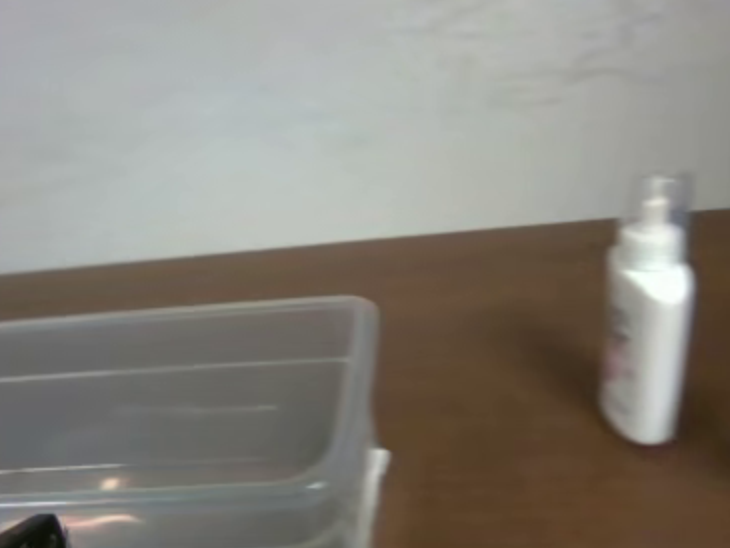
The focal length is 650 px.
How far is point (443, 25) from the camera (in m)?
0.540
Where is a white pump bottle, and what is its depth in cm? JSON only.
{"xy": [651, 275], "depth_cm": 30.0}
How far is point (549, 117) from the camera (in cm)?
57.0
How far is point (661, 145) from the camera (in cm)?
57.5
